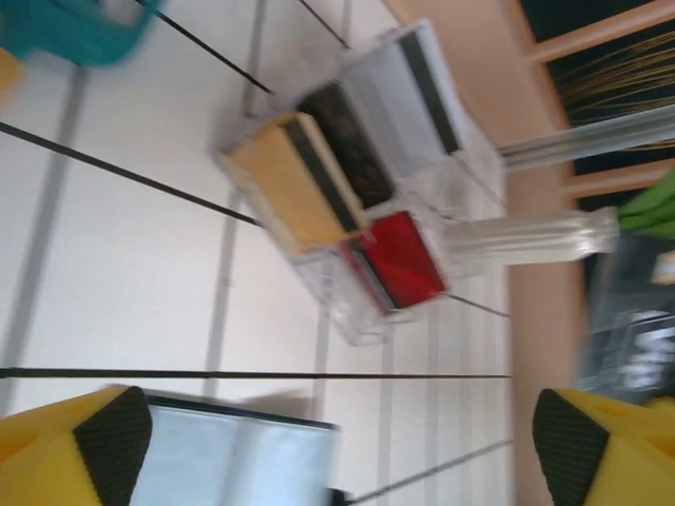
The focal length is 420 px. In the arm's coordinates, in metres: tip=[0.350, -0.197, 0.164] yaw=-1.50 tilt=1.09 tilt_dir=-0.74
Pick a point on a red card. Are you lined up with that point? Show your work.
Red card: at (406, 258)
Spot straight below the gripper: (57, 372)
Gap right in the picture ≈ 0.202 m
Gap up in the picture ≈ 0.074 m
Picture right, in the arm's axes = (cos(yaw), sin(yaw)) = (cos(-1.50), sin(-1.50)) = (0.071, -0.997)
Picture up, in the arm's axes = (-sin(yaw), cos(yaw)) = (0.997, 0.071)
Move = gap right · picture right + gap up · picture up = 0.202 · (0.071, -0.997) + 0.074 · (0.997, 0.071) = (0.088, -0.196) m
Target = tip + move = (0.350, -0.197) + (0.088, -0.196) = (0.438, -0.393) m
Length of the move = √(0.088² + (-0.196)²) = 0.215 m
Lined up (within 0.02 m)? 0.215 ≥ 0.02, so no
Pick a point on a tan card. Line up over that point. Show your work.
Tan card: at (290, 179)
Spot straight below the gripper: (57, 372)
Gap right in the picture ≈ 0.101 m
Gap up in the picture ≈ 0.112 m
Picture right, in the arm's axes = (cos(yaw), sin(yaw)) = (cos(-1.50), sin(-1.50)) = (0.071, -0.997)
Picture up, in the arm's axes = (-sin(yaw), cos(yaw)) = (0.997, 0.071)
Move = gap right · picture right + gap up · picture up = 0.101 · (0.071, -0.997) + 0.112 · (0.997, 0.071) = (0.119, -0.093) m
Target = tip + move = (0.350, -0.197) + (0.119, -0.093) = (0.469, -0.290) m
Length of the move = √(0.119² + (-0.093)²) = 0.151 m
Lined up already (within 0.02 m)? 0.151 ≥ 0.02, so no
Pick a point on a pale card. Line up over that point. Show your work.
Pale card: at (406, 89)
Spot straight below the gripper: (57, 372)
Gap right in the picture ≈ 0.142 m
Gap up in the picture ≈ 0.173 m
Picture right, in the arm's axes = (cos(yaw), sin(yaw)) = (cos(-1.50), sin(-1.50)) = (0.071, -0.997)
Picture up, in the arm's axes = (-sin(yaw), cos(yaw)) = (0.997, 0.071)
Move = gap right · picture right + gap up · picture up = 0.142 · (0.071, -0.997) + 0.173 · (0.997, 0.071) = (0.183, -0.129) m
Target = tip + move = (0.350, -0.197) + (0.183, -0.129) = (0.533, -0.326) m
Length of the move = √(0.183² + (-0.129)²) = 0.224 m
Lined up already (within 0.02 m)? 0.224 ≥ 0.02, so no
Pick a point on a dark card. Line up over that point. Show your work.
Dark card: at (343, 142)
Spot straight below the gripper: (57, 372)
Gap right in the picture ≈ 0.116 m
Gap up in the picture ≈ 0.134 m
Picture right, in the arm's axes = (cos(yaw), sin(yaw)) = (cos(-1.50), sin(-1.50)) = (0.071, -0.997)
Picture up, in the arm's axes = (-sin(yaw), cos(yaw)) = (0.997, 0.071)
Move = gap right · picture right + gap up · picture up = 0.116 · (0.071, -0.997) + 0.134 · (0.997, 0.071) = (0.142, -0.106) m
Target = tip + move = (0.350, -0.197) + (0.142, -0.106) = (0.492, -0.303) m
Length of the move = √(0.142² + (-0.106)²) = 0.177 m
Lined up already (within 0.02 m)? 0.177 ≥ 0.02, so no
